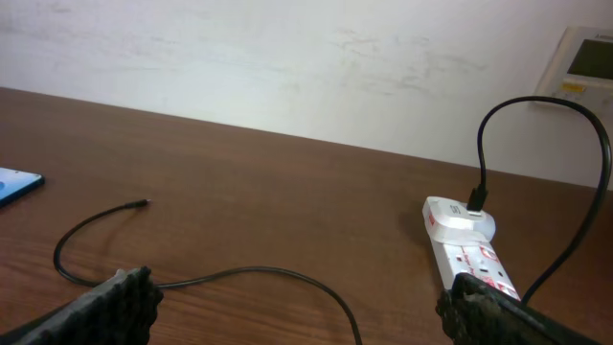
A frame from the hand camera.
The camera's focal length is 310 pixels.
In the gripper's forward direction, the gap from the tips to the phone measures 26.3 centimetres.
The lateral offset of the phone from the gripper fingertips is 35.2 centimetres to the left.
